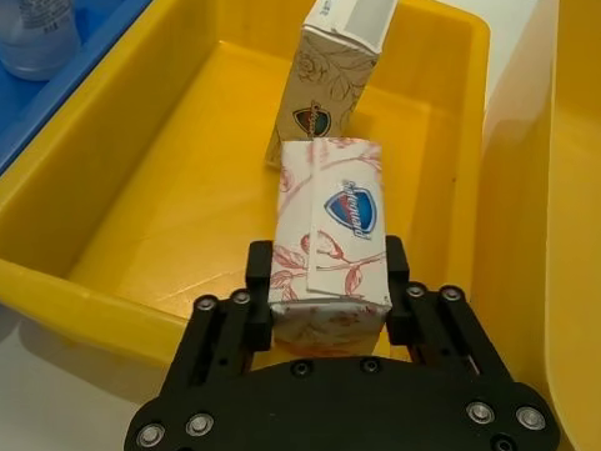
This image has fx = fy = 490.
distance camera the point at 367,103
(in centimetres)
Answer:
33.4 cm
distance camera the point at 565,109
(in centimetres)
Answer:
34.2 cm
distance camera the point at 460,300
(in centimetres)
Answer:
14.9 cm
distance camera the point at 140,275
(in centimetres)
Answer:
24.5 cm
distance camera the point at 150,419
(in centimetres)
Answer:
11.3 cm
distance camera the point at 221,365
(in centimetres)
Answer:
13.3 cm
